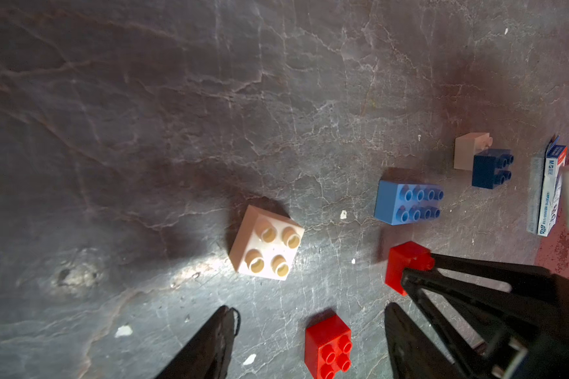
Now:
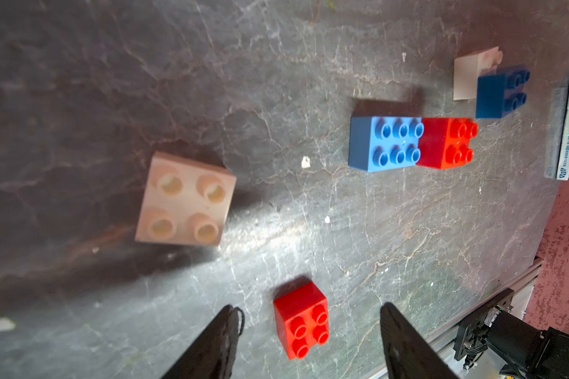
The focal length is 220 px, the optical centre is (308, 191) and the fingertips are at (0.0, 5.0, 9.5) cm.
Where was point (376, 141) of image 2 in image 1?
[400, 202]
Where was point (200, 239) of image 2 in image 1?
[278, 275]
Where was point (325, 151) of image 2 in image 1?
[357, 206]
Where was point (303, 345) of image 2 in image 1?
[330, 370]
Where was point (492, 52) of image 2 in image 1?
[485, 137]
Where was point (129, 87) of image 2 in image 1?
[241, 161]
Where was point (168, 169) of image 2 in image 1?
[267, 223]
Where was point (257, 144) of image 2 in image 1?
[313, 200]
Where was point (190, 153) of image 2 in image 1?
[269, 206]
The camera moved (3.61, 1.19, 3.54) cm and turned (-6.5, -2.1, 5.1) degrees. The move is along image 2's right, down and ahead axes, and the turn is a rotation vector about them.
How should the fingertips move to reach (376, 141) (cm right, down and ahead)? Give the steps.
In image 1: (400, 202)
Lens distortion: small
With the camera's turn undone = (400, 202) rotated by (6.5, 2.1, -5.1) degrees = (409, 168)
Disparity in x = 409 − 376 = 33 px
Pixels from centre = 409 − 308 = 101 px
Depth = (focal length × move right − pixels from centre × move ahead) ÷ disparity = (220 × 3.61 − 101 × 3.54) ÷ 33 = (794.2 − 357.54) ÷ 33 = 436.66 ÷ 33 = 13.2 cm
Right of the camera ≈ 4.1 cm
Down from the camera ≈ -2.8 cm
From the fingertips = (right, down, depth) − fingertips = (4.1, -2.8, 13.2) − (0.0, 5.0, 9.5) = (4.1, -7.8, 3.7) cm
Between the fingers? no
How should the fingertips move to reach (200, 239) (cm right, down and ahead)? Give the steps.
In image 1: (278, 275)
Lens distortion: small
With the camera's turn undone = (278, 275) rotated by (6.5, 2.1, -5.1) degrees = (293, 249)
Disparity in x = 293 − 200 = 93 px
Pixels from centre = 293 − 308 = -15 px
Depth = (focal length × move right − pixels from centre × move ahead) ÷ disparity = (220 × 3.61 − (-15) × 3.54) ÷ 93 = (794.2 − (-53.1)) ÷ 93 = 847.3 ÷ 93 = 9.1 cm
Right of the camera = (x − centre x) × depth ÷ focal length = (200 − 308) × 9.1 ÷ 220 = -4.5 cm
Down from the camera = (y − centre y) × depth ÷ focal length = (239 − 191) × 9.1 ÷ 220 = 2.0 cm
From the fingertips = (right, down, depth) − fingertips = (-4.5, 2.0, 9.1) − (0.0, 5.0, 9.5) = (-4.5, -3.0, -0.4) cm
Between the fingers? no
